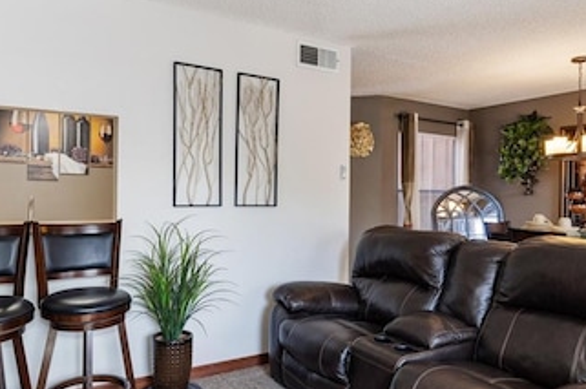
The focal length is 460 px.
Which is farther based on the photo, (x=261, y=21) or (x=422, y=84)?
(x=422, y=84)

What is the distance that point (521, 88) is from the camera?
5489 millimetres

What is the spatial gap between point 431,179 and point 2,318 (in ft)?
17.9

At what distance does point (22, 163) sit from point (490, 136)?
18.8ft

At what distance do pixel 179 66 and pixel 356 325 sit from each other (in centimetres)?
204

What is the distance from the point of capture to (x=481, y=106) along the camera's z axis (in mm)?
6595

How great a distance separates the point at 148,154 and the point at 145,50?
0.67 meters

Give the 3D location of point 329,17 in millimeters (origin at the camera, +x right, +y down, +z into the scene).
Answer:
(256, -1250, 3275)

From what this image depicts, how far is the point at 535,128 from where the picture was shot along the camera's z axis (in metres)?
5.79

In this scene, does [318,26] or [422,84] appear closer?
[318,26]

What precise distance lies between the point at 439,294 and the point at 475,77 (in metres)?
3.15

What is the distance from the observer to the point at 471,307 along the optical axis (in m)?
2.40

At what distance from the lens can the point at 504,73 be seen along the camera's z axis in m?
4.82

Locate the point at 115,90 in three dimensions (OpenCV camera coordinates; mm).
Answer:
(-1113, -652, 2879)

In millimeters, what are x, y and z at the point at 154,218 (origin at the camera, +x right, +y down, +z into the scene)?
(-914, 157, 3006)

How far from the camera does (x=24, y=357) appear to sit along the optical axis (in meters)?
2.32

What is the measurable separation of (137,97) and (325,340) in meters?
1.91

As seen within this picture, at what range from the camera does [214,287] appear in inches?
128

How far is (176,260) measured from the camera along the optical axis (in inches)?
118

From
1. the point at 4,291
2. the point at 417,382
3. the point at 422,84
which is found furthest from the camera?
the point at 422,84

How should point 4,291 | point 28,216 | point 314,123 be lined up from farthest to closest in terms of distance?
point 314,123, point 28,216, point 4,291

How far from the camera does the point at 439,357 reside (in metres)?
2.19
